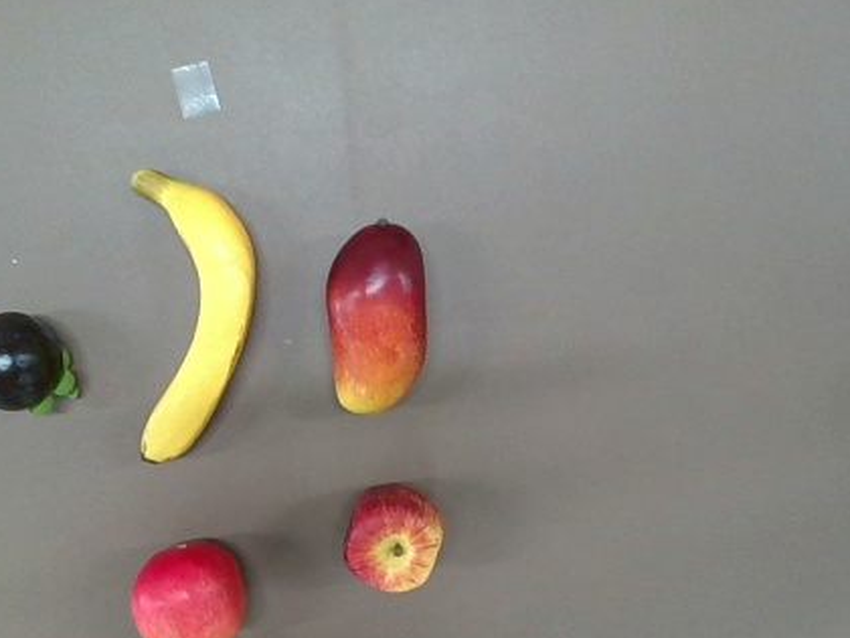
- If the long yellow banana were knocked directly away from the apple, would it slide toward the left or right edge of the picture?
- left
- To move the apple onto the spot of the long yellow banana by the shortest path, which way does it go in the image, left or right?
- left
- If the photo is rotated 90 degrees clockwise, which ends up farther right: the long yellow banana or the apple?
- the long yellow banana
